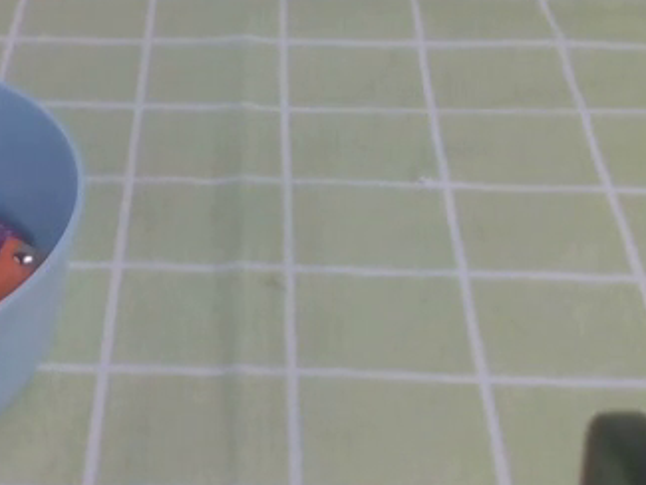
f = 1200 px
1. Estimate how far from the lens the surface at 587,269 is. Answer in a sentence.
The camera sees the surface at 587,269 at a depth of 0.347 m.
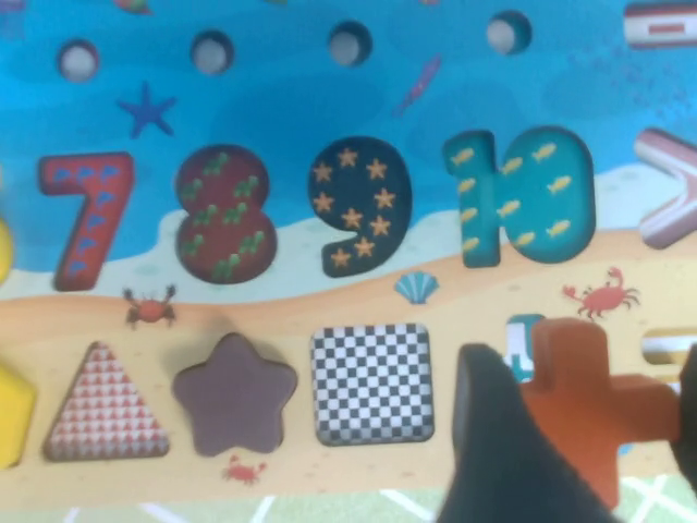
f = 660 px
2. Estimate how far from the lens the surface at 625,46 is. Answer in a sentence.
The camera sees the surface at 625,46 at a depth of 0.188 m.
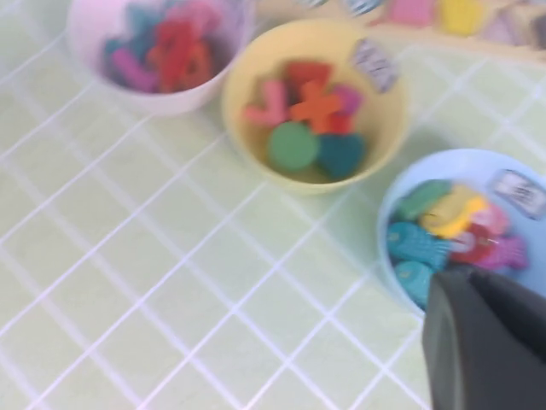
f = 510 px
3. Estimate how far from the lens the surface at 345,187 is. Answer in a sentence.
The camera sees the surface at 345,187 at a depth of 0.375 m.
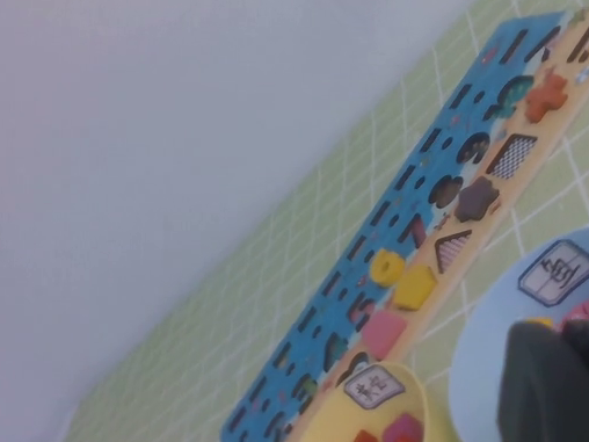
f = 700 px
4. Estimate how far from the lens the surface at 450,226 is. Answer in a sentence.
The camera sees the surface at 450,226 at a depth of 0.530 m.
